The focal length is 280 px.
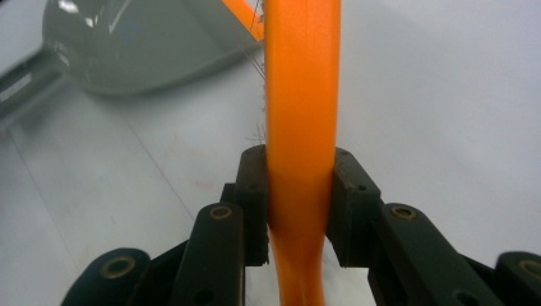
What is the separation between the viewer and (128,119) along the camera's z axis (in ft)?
0.730

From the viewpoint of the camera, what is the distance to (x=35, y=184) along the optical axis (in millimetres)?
225

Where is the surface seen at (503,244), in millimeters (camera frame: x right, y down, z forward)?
(128, 50, 150)

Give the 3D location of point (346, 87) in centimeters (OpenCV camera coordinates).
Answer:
(5.3, -4.6, 19.1)

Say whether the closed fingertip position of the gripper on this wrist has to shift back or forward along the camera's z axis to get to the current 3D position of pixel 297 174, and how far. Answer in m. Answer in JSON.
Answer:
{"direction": "back", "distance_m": 0.026}

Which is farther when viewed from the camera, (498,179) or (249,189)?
(498,179)

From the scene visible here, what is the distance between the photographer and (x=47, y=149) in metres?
0.231

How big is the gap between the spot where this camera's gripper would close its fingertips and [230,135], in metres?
0.099

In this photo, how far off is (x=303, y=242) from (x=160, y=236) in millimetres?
137

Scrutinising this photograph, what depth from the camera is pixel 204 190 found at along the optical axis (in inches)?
7.69

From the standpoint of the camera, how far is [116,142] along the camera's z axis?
219 millimetres

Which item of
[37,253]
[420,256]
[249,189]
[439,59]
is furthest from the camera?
[37,253]

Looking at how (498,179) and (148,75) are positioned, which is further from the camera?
(148,75)

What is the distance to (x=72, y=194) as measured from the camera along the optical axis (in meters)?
0.216

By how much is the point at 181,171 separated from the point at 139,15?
0.152 meters

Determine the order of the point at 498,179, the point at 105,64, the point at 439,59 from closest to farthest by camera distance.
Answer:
1. the point at 498,179
2. the point at 439,59
3. the point at 105,64

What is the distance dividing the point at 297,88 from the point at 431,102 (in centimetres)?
13.6

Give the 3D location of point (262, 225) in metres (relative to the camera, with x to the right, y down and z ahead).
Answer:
(-0.002, 0.020, 0.078)

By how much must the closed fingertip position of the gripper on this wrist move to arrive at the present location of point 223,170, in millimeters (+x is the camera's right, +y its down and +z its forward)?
(-41, 3, 84)

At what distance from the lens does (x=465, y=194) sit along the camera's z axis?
160mm

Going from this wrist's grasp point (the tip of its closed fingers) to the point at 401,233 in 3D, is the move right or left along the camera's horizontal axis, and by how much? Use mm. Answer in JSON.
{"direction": "right", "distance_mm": 21}

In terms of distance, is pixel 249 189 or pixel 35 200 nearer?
pixel 249 189

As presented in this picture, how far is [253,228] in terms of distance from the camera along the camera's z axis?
7.8 cm

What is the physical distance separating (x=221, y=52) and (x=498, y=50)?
189 mm

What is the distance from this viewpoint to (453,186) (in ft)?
0.531

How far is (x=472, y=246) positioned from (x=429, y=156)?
5.5cm

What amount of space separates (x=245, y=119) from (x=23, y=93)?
0.681 feet
